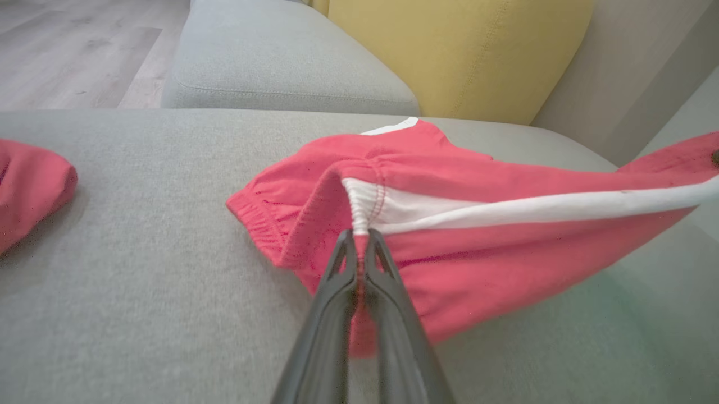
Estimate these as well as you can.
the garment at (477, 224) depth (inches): 4.5
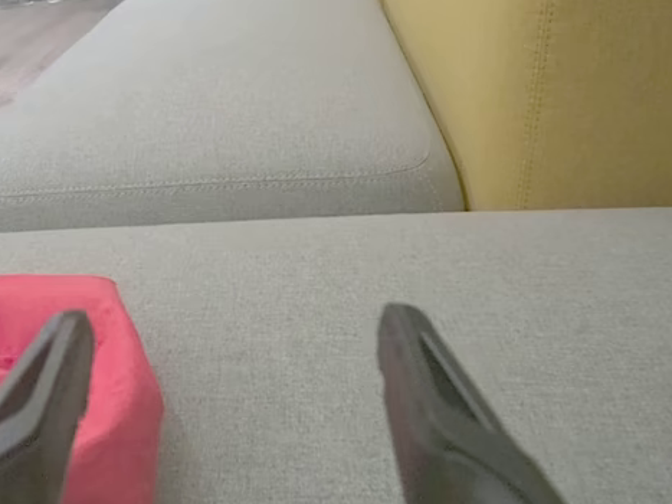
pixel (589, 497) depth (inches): 11.4
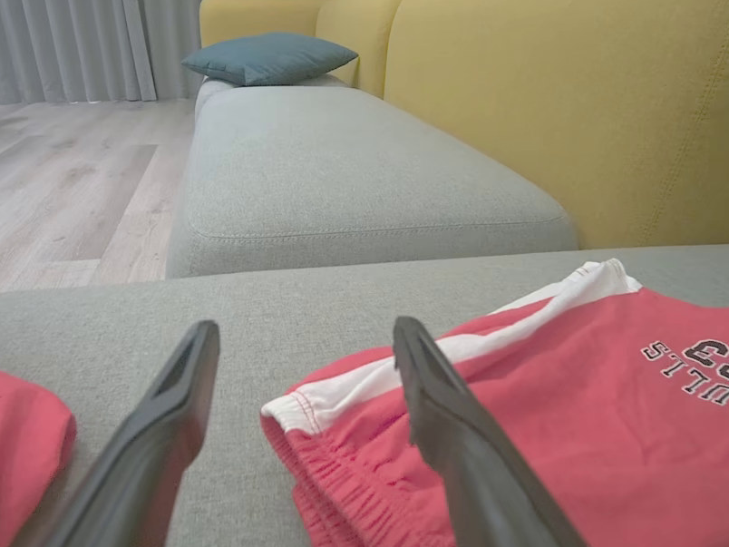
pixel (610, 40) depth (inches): 25.7
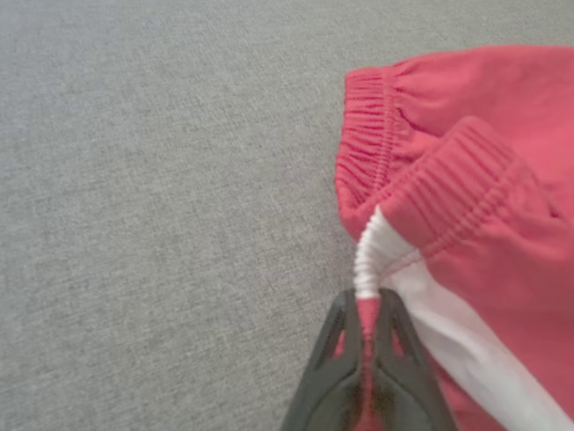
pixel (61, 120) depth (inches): 8.1
